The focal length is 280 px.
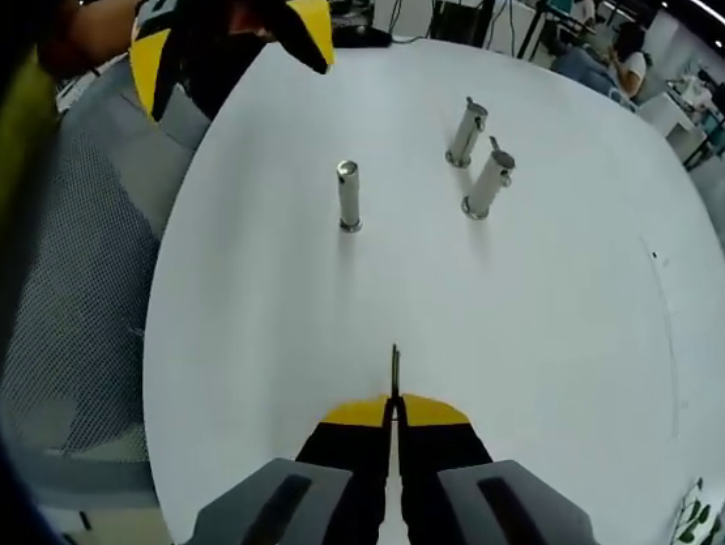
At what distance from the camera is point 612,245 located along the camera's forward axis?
0.220 m

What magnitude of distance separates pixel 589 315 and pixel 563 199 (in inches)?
5.25

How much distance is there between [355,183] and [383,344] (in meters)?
0.108

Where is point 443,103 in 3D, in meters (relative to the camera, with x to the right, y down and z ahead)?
(0.098, -0.214, 0.293)

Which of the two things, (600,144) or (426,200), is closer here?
(426,200)

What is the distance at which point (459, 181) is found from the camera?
0.789ft

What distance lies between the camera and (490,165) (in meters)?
0.176

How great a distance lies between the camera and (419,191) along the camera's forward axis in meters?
0.234

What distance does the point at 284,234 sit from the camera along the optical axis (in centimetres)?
21.6

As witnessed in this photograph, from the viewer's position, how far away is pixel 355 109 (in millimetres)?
282

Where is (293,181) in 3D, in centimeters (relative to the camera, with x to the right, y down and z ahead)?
(-6.4, -8.3, 23.8)

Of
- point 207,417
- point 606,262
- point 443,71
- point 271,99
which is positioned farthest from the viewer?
point 443,71

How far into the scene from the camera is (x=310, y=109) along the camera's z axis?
283mm

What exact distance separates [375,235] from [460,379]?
0.125 m

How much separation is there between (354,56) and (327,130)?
21.1 centimetres

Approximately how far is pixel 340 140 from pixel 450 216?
0.135m

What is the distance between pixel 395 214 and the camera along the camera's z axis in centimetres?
22.4

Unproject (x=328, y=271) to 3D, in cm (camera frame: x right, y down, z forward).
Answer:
(-2.5, -0.1, 20.4)

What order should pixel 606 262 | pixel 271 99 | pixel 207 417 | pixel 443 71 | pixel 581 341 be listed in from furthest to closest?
pixel 443 71 > pixel 271 99 > pixel 606 262 > pixel 581 341 > pixel 207 417

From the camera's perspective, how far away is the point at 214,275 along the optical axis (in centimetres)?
20.2

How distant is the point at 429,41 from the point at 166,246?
0.558 metres

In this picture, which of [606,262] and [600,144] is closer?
[606,262]

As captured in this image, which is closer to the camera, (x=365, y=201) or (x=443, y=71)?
(x=365, y=201)
